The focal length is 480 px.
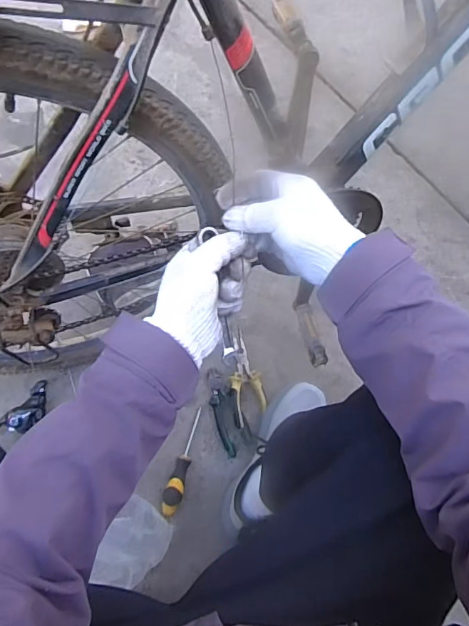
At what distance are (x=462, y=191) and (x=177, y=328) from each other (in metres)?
0.870

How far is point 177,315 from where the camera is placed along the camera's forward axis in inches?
17.68

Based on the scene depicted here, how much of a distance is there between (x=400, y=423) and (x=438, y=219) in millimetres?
754

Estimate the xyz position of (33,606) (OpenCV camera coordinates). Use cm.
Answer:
(-13.5, 19.6, 32.0)

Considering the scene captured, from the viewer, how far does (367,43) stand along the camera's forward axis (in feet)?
3.800

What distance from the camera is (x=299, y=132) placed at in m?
0.665

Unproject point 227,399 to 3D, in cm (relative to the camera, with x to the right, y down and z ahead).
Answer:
(-1.3, 16.8, 92.9)

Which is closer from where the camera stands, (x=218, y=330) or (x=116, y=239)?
(x=218, y=330)

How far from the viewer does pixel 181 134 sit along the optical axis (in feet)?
1.738

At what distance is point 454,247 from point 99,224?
74.6 centimetres

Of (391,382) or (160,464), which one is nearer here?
(391,382)

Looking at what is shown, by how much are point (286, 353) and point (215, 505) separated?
0.318 meters

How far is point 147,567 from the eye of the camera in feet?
2.681

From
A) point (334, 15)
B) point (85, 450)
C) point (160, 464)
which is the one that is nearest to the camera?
point (85, 450)

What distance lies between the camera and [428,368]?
396 mm

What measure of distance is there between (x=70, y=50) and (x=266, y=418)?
0.677 metres

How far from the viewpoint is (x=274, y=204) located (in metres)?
0.466

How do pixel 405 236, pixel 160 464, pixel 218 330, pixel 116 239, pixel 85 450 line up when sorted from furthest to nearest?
pixel 405 236 → pixel 160 464 → pixel 116 239 → pixel 218 330 → pixel 85 450

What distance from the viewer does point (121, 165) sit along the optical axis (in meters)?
1.075

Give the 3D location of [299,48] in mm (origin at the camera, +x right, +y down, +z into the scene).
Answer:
(81, -326, 591)

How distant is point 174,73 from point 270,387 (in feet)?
2.465

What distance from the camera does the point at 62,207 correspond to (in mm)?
527

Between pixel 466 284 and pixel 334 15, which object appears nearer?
pixel 466 284
